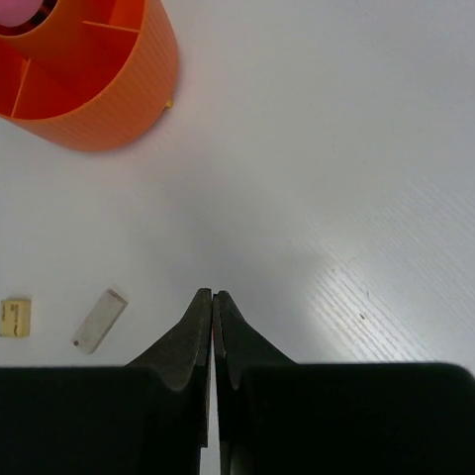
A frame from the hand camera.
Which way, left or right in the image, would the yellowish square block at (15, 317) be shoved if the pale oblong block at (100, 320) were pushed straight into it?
left
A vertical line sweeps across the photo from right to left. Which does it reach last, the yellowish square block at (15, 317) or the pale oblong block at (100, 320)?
the yellowish square block
